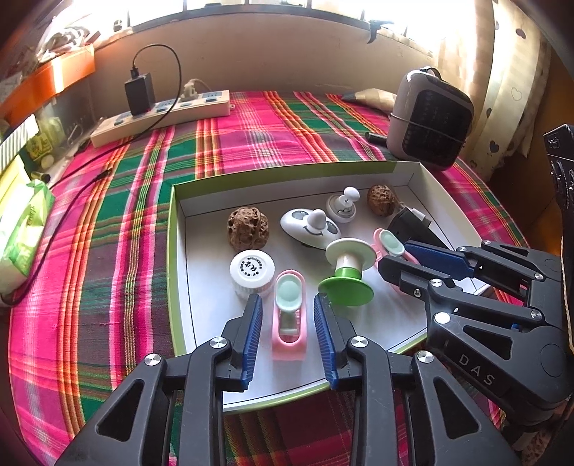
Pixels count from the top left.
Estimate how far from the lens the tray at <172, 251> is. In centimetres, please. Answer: 11.7
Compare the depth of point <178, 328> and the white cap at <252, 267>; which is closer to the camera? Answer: point <178, 328>
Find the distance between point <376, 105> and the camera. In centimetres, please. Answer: 37.5
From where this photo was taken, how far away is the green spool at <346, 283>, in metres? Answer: 0.114
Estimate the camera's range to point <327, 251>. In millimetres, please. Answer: 131
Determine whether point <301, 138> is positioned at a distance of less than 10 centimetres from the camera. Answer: No
